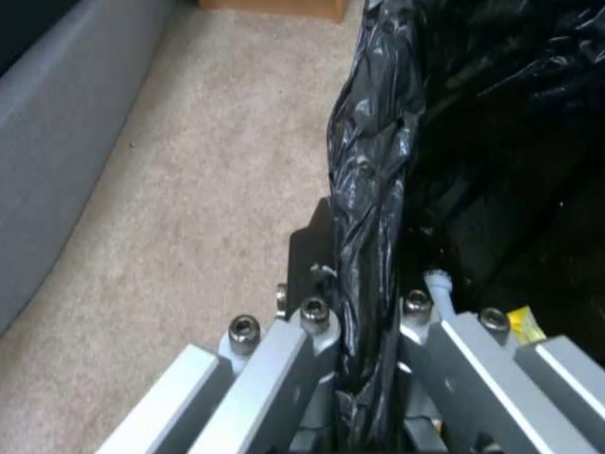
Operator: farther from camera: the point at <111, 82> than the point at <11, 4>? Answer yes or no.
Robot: yes
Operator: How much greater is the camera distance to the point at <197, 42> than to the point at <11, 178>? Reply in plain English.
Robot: From the camera, the point at <197, 42> is more distant than the point at <11, 178> by 15.9 inches.
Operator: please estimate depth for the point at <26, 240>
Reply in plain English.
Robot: From the viewpoint of this photo, the point at <26, 240> is 17.6 inches away.
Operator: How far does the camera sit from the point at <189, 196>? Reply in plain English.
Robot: The camera sees the point at <189, 196> at a depth of 22.3 inches.
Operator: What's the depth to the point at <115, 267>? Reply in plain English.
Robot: From the viewpoint of this photo, the point at <115, 267> is 19.7 inches away.
